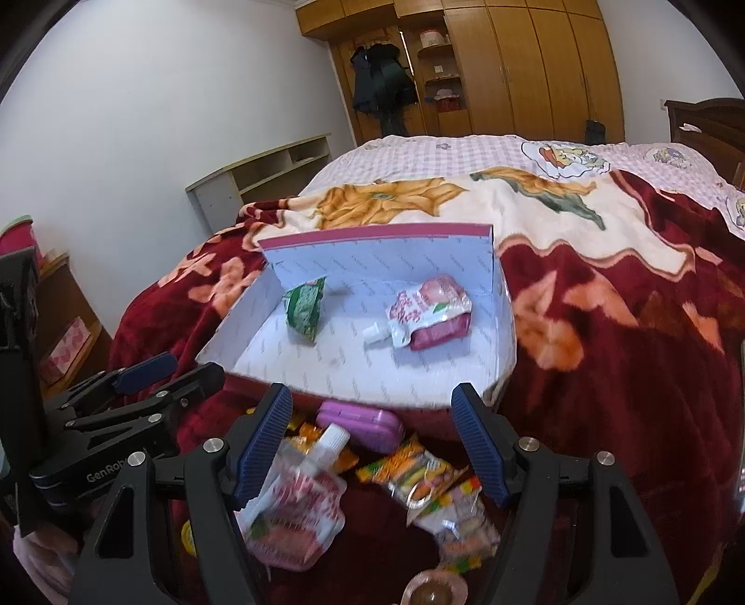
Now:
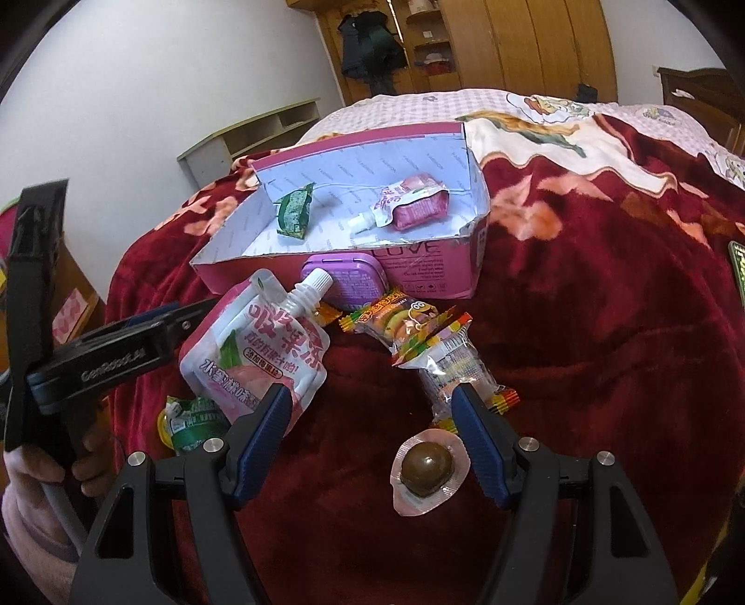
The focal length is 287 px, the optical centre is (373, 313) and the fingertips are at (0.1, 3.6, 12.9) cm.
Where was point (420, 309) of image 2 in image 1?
[435, 470]
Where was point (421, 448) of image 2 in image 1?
[427, 586]
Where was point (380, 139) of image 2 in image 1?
[399, 236]
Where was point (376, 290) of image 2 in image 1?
[393, 446]
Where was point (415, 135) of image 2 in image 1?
[438, 235]
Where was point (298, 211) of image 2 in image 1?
[309, 311]
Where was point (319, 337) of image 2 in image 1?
[337, 485]
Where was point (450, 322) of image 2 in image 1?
[462, 481]
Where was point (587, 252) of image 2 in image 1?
[606, 394]
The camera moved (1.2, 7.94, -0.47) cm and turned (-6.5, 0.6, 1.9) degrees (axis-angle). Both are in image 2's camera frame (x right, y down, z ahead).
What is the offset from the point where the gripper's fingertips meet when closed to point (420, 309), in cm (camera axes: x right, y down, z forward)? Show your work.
In image 1: (435, 470)
Lens distortion: too large to triangulate
Estimated depth ≈ 17.0 cm
Right of the camera = (x - centre x) * depth / focal length = (420 - 373) * 17.0 / 287 = 2.8 cm
Down from the camera = (y - centre y) * depth / focal length = (309 - 313) * 17.0 / 287 = -0.2 cm
From the fingertips = (right, down, depth) - fingertips = (2.8, -0.2, 17.0) - (0.1, 3.6, 12.9) = (2.7, -3.8, 4.1) cm
Between the fingers? no
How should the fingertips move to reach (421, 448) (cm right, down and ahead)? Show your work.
In image 1: (427, 586)
Lens distortion: too large to triangulate
Estimated depth ≈ 12.9 cm
Right of the camera ≈ 2.4 cm
Down from the camera ≈ 6.6 cm
From the fingertips = (right, down, depth) - fingertips = (2.4, 6.6, 12.9) - (0.1, 3.6, 12.9) = (2.3, 3.0, 0.0) cm
Between the fingers? no
